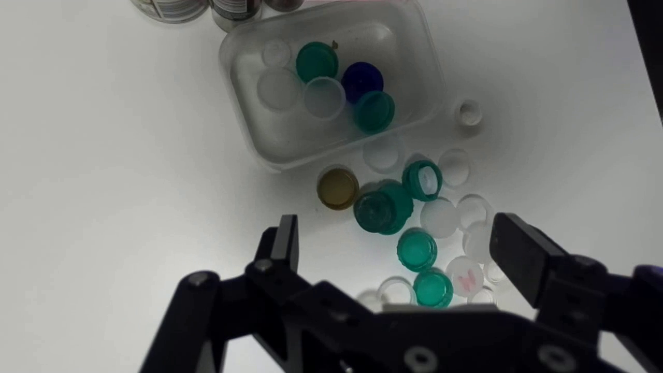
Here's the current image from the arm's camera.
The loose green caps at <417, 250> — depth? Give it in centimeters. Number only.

35.4

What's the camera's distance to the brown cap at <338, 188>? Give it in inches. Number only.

13.4

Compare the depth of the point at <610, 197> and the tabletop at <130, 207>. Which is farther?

point at <610, 197>

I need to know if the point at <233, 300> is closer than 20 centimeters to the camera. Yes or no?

yes

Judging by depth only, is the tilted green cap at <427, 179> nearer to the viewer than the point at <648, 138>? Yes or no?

yes

